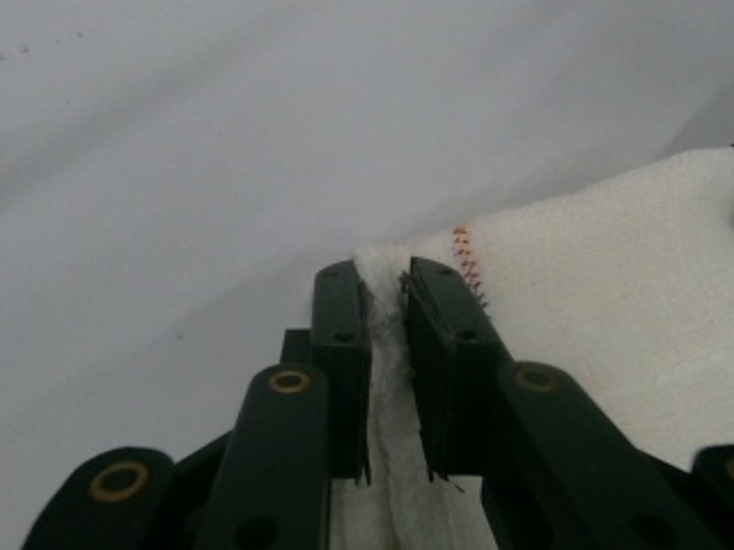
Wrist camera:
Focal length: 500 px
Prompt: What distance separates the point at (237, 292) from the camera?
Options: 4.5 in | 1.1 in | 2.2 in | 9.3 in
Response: 4.5 in

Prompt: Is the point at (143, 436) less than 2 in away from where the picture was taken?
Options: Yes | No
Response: No

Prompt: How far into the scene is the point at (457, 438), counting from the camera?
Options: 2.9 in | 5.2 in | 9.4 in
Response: 2.9 in

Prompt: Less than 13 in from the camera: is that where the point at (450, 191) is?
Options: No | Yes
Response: Yes

